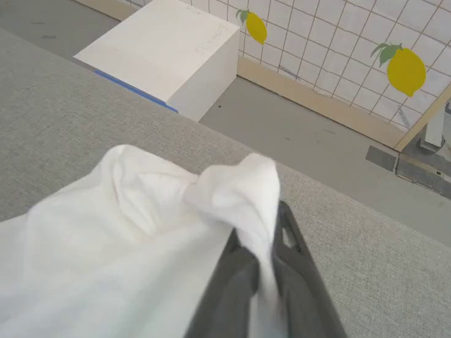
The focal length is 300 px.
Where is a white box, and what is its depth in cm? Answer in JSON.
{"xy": [169, 50], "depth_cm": 63.2}
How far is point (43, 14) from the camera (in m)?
0.869
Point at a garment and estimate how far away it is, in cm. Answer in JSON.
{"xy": [42, 310], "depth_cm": 13.3}
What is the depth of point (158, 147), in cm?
24.1
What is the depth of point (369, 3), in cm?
53.8
